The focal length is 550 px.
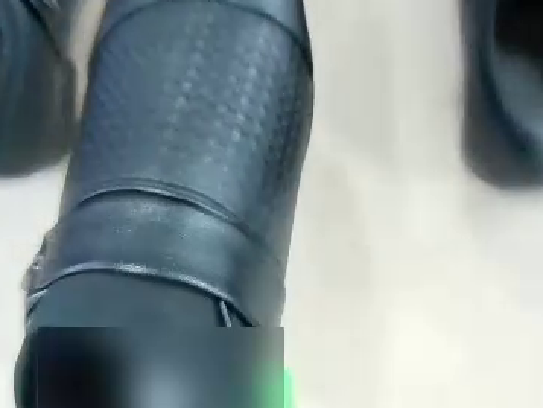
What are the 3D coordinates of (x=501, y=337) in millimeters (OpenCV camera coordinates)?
(147, 82, 324)

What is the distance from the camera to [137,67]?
0.143 metres

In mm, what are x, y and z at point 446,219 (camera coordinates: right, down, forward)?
(106, 9, 322)

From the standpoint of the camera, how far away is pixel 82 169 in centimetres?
13.3

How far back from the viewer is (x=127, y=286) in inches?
4.34

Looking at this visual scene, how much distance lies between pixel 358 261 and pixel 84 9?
24.1 centimetres

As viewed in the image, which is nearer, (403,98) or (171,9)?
(171,9)

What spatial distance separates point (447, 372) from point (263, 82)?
259 mm

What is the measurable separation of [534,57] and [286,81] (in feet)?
0.506

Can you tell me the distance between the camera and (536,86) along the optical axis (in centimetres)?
23.6

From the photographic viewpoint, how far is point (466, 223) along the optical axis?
1.051 feet

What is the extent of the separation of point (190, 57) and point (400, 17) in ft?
0.694

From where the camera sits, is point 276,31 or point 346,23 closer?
point 276,31

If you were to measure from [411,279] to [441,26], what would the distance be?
0.155 metres

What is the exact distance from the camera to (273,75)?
0.148 metres

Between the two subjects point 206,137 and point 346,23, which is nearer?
point 206,137

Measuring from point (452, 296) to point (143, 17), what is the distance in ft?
0.835

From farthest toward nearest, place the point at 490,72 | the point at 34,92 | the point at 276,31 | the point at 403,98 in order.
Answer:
the point at 403,98 > the point at 34,92 > the point at 490,72 > the point at 276,31

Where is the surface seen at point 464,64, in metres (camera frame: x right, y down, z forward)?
(0.116, -0.085, 0.312)

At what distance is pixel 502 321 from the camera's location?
32.3cm

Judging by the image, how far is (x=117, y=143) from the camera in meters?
0.132

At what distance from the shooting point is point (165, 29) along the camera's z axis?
0.481ft

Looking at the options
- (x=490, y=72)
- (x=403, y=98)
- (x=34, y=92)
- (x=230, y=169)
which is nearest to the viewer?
(x=230, y=169)
